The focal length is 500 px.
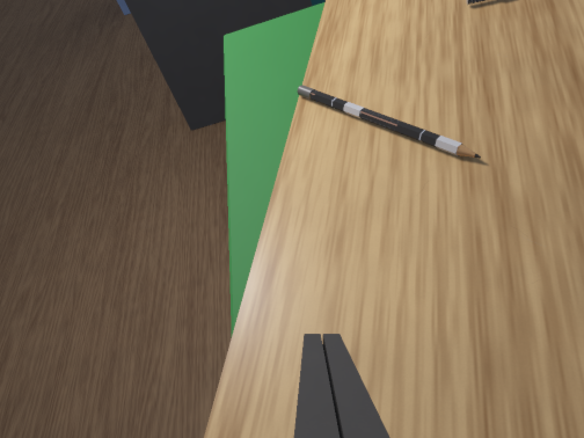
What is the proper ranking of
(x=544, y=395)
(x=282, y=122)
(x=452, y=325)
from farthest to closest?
(x=282, y=122)
(x=452, y=325)
(x=544, y=395)

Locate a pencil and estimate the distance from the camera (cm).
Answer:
[388,122], 31.2 cm

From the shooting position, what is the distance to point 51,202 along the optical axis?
1.95 meters

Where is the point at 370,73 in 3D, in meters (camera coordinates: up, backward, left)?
(0.105, -0.364, -0.056)

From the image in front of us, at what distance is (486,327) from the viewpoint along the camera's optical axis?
0.22 meters

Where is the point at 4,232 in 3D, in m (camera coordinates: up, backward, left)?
(-0.051, -1.902, 1.113)

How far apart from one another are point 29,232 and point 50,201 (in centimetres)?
16.0

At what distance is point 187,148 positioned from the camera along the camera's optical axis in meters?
1.95

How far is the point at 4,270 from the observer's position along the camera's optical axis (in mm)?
1749

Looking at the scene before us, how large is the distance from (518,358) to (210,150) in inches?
69.81

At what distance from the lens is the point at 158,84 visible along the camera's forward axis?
236.7 cm

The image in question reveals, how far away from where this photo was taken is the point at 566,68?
0.31 meters

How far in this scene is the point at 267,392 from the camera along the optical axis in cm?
22.2

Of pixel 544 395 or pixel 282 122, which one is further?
pixel 282 122

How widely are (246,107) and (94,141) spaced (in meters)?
1.99

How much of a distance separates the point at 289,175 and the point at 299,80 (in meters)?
0.11

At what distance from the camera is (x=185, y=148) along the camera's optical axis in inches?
76.75
